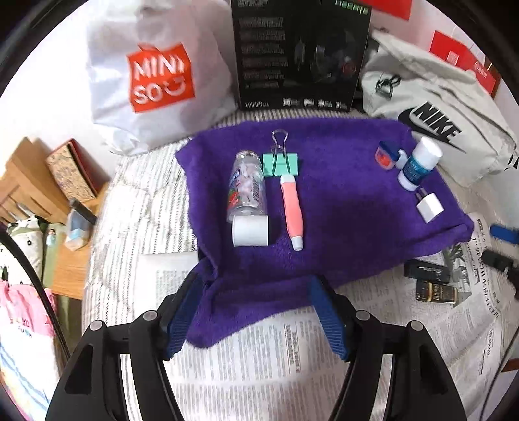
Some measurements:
**Could the gripper sweep through the whole left half of the photo and hit the part of the purple towel located at x=341, y=207?**
No.

**Would the MINISO bag located at x=156, y=74 be right of centre in a horizontally flipped copy of this image?**
Yes.

**Suppose the MINISO bag located at x=156, y=74 gets bumped rightward in the photo. Does that move it toward the centre?**
Yes.

